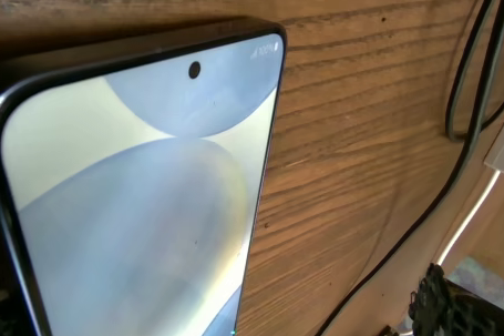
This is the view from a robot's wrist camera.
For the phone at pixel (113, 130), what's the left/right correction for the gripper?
Close to 2.4 cm left.
